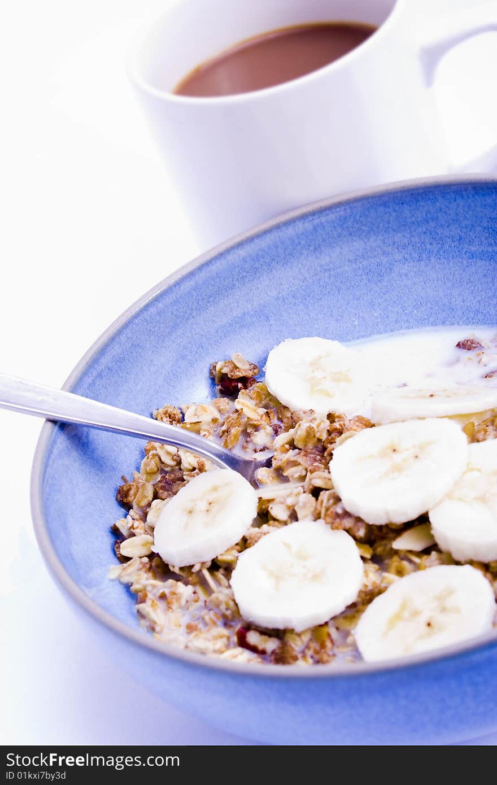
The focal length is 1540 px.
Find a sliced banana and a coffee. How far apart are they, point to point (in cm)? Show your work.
Sliced banana: at (426, 613), depth ≈ 33.7 cm
Coffee: at (274, 58), depth ≈ 48.3 cm
Gap in the image plane ≈ 15.6 cm
Depth gap = 48.3 - 33.7 = 14.6 cm
Straight-line distance = √(gap in the image plane² + depth gap²) = √(15.6² + 14.6²) = 21.4 cm
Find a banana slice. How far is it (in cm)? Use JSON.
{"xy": [399, 469], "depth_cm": 36.5}
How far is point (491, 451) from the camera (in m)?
0.367
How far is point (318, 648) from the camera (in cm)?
34.3
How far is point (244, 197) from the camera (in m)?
0.463
